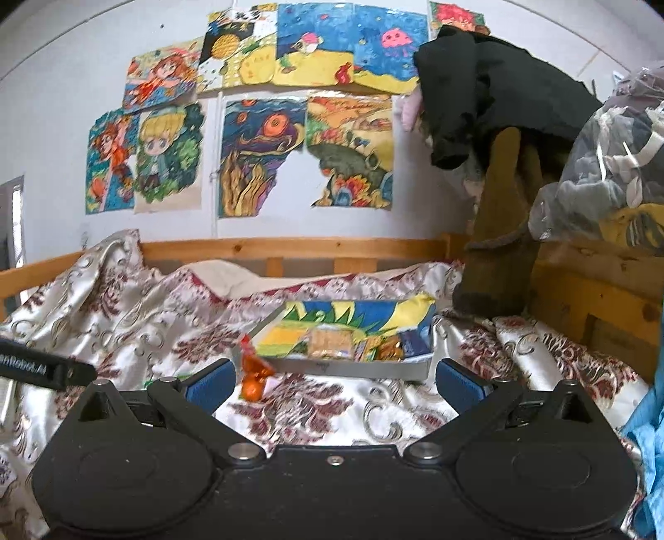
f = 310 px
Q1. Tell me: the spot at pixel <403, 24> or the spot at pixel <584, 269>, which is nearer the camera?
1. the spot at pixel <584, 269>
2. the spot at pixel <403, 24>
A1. 1

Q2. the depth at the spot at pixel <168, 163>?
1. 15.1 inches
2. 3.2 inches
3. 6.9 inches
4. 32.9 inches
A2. 4

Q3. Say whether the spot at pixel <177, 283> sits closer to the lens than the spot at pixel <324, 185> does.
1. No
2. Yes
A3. 2

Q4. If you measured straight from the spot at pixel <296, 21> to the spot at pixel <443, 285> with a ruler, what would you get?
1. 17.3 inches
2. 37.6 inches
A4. 2

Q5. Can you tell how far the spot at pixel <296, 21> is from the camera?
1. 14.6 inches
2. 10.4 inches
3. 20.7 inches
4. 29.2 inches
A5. 4

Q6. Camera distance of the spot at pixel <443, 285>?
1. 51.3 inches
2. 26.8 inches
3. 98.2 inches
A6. 2

